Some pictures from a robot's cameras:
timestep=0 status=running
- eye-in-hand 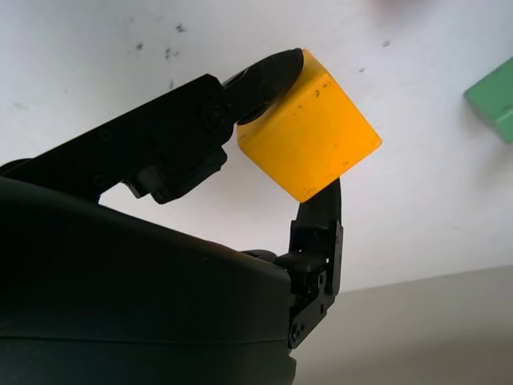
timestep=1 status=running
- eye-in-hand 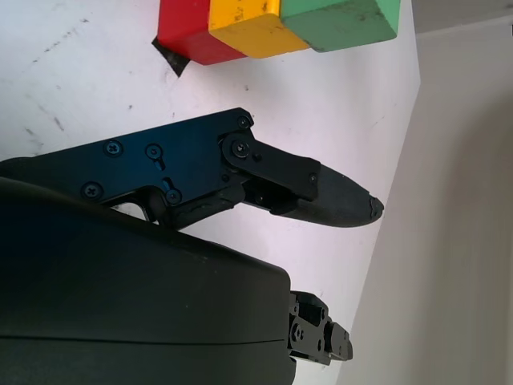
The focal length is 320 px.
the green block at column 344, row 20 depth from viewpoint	6.2in
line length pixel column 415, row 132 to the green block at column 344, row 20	42.6in
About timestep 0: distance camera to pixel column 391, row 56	10.0in
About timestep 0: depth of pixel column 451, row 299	34.3in
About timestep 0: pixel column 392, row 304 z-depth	32.9in
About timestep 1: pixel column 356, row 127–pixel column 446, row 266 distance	23.1in
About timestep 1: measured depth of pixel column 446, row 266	34.7in
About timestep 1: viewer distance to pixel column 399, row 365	31.8in
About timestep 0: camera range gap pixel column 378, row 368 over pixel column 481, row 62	24.5in
